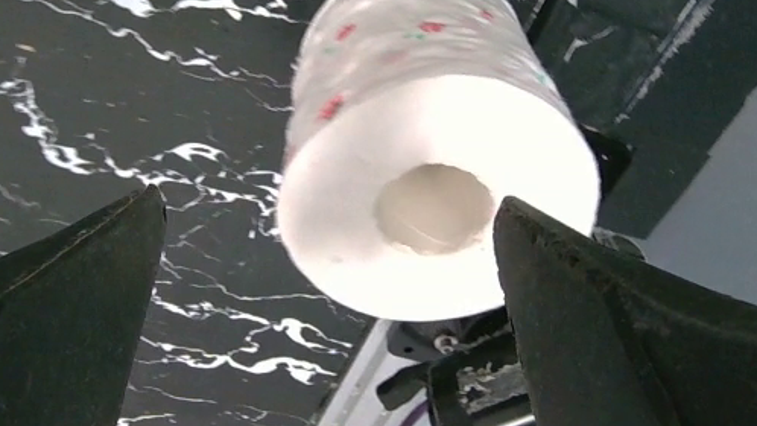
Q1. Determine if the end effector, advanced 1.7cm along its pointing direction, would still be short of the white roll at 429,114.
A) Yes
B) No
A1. A)

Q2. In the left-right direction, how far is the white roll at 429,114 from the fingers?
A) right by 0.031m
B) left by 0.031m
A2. A)

